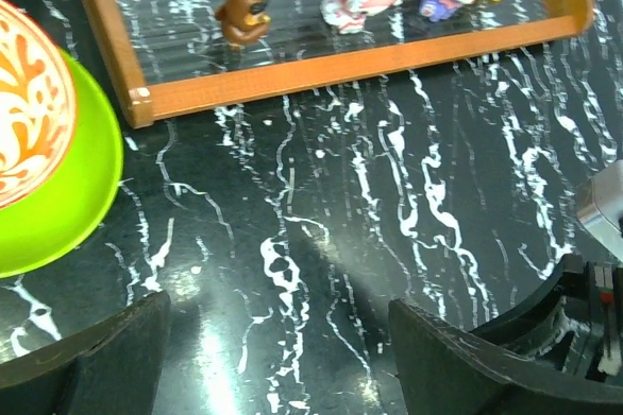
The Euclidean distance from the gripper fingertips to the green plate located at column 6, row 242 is 18.5 centimetres.
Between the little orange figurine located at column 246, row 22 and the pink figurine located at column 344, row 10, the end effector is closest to the little orange figurine.
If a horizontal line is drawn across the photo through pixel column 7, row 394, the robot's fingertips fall above it.
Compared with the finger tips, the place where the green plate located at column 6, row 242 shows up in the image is higher.
